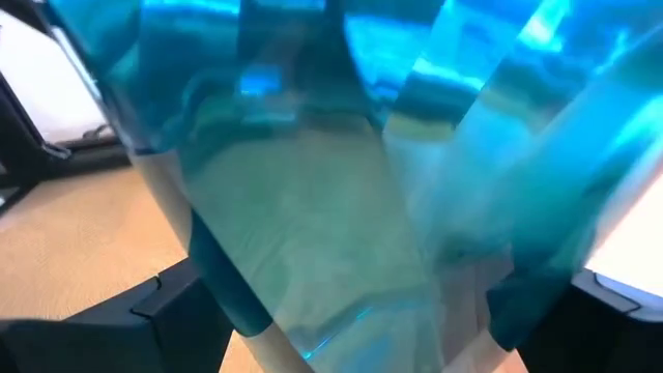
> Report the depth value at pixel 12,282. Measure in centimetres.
approx. 24.1 cm
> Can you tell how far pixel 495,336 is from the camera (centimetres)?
approx. 8.3 cm
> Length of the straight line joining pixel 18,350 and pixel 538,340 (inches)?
approx. 3.7 in
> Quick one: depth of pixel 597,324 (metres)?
approx. 0.063 m
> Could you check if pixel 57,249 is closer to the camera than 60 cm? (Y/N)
Y
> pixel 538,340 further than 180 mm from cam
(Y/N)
N
